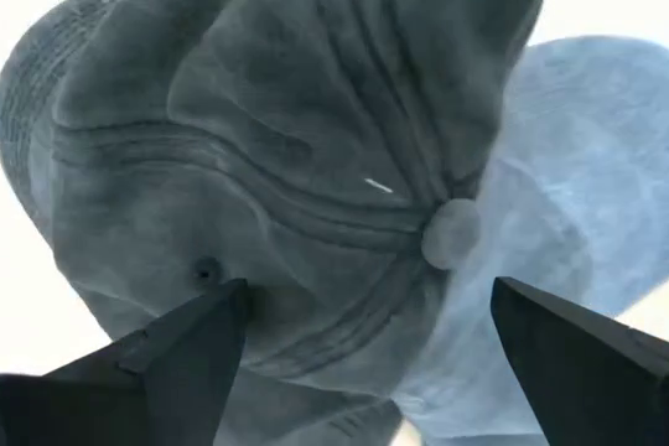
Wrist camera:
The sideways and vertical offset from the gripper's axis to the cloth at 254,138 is 1.1 inches to the left and 1.6 inches up.
